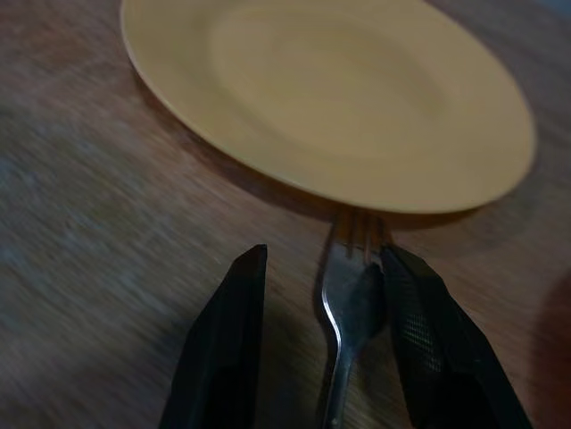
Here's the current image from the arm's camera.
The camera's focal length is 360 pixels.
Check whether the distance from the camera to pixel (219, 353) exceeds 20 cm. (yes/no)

No.

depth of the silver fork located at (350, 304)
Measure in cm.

About 11.1 cm.

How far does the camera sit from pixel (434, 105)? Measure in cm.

About 20.2 cm.

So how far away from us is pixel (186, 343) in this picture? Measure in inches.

About 2.9 in.

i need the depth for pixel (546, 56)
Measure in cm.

About 31.6 cm.

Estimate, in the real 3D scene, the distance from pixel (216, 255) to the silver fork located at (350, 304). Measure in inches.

About 1.8 in.

